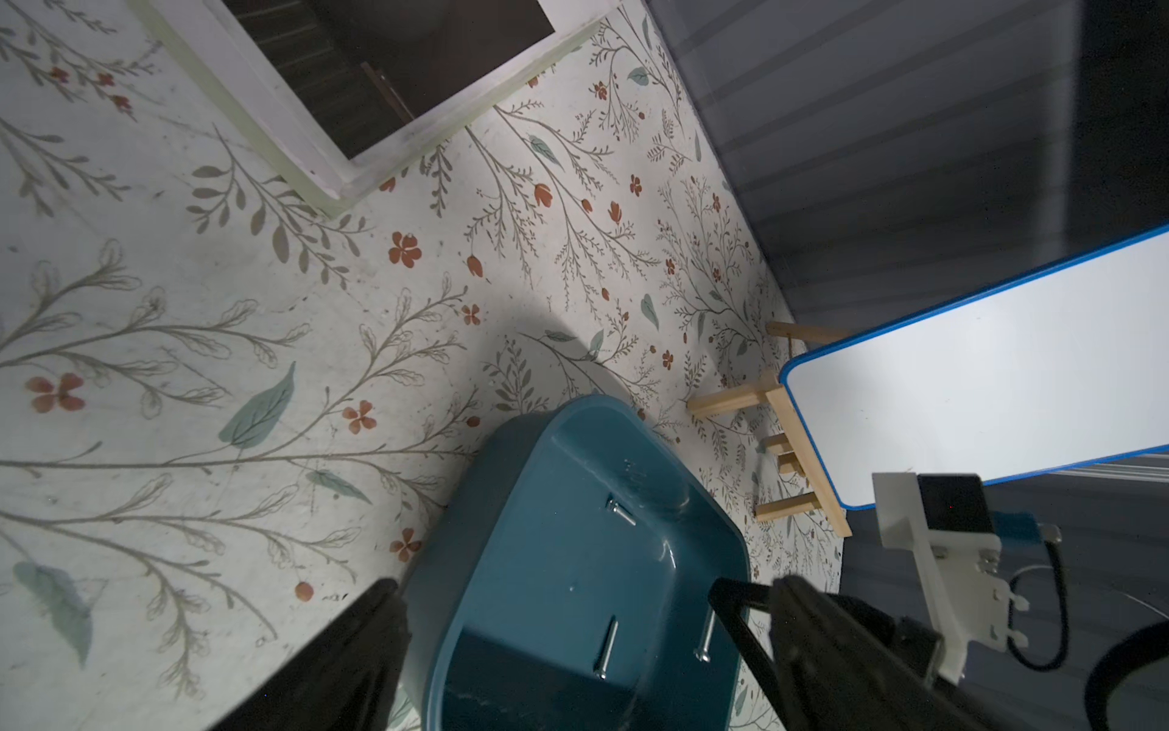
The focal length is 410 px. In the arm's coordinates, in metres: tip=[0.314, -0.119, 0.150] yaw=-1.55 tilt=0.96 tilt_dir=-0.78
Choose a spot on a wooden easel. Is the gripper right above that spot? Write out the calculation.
Wooden easel: at (789, 445)
Where the gripper would land: (374, 513)
Offset right in the picture ≈ 0.336 m
Offset up in the picture ≈ 0.018 m
Picture right, in the arm's axes = (cos(yaw), sin(yaw)) = (cos(-1.55), sin(-1.55)) = (0.021, -1.000)
Picture up, in the arm's axes = (-sin(yaw), cos(yaw)) = (1.000, 0.021)
Move = offset right × picture right + offset up × picture up = 0.336 × (0.021, -1.000) + 0.018 × (1.000, 0.021) = (0.025, -0.336) m
New position = tip + move = (0.314, -0.119) + (0.025, -0.336) = (0.339, -0.455) m
Length of the move = √(0.025² + (-0.336)²) = 0.337 m
Lined up (within 0.02 m)? 0.337 ≥ 0.02, so no
